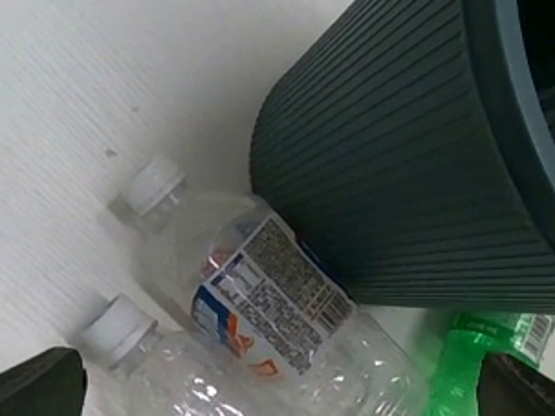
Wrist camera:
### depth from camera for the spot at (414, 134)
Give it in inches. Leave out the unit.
10.2

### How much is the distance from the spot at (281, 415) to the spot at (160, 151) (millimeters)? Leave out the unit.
160

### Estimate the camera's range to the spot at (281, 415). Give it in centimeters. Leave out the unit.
36.3

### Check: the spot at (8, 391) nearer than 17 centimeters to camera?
yes

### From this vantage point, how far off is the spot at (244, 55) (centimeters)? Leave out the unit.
44.1

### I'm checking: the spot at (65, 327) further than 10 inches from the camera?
yes

